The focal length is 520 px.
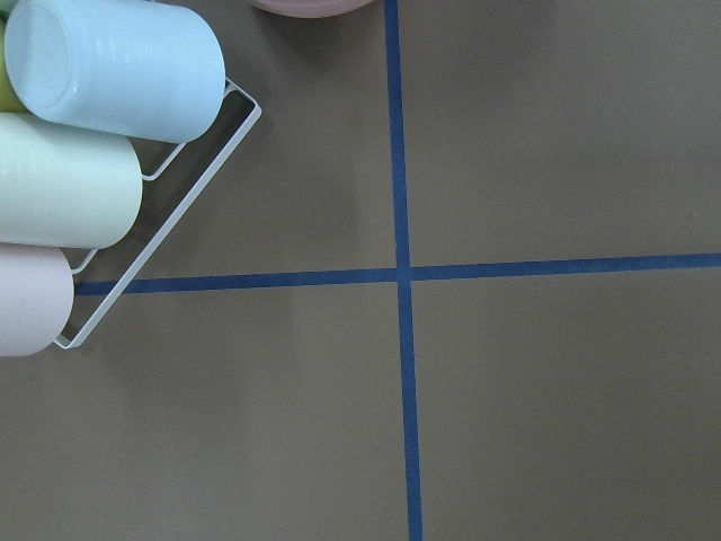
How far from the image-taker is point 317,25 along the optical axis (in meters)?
0.386

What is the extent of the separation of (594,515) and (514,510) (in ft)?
0.185

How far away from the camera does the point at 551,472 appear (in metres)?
0.374

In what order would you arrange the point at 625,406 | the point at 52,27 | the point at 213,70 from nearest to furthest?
the point at 52,27, the point at 213,70, the point at 625,406

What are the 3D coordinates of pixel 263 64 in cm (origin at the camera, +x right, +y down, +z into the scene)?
(-7.2, -15.4, 38.8)

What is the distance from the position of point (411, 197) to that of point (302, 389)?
0.162 metres

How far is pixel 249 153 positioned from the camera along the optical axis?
388 millimetres

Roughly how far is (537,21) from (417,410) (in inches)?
11.60

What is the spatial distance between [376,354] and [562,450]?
5.86 inches

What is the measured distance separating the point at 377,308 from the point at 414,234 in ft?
0.195

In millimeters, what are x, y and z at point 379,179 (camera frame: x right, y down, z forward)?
(14, -68, 383)

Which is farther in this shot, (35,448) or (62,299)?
(35,448)

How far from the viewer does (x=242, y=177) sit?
1.273 ft

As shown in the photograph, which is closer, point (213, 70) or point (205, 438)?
point (213, 70)

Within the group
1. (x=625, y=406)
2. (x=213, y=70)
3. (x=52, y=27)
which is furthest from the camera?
(x=625, y=406)

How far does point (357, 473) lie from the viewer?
0.381 m

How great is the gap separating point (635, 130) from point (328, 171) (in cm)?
22.3

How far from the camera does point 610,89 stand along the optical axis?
37.4 cm

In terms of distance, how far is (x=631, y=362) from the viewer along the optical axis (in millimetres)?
372

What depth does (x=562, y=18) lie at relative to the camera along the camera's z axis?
1.234 ft

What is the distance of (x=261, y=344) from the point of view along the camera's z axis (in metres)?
0.386

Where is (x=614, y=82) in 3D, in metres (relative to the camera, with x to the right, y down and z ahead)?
(0.182, -0.136, 0.374)
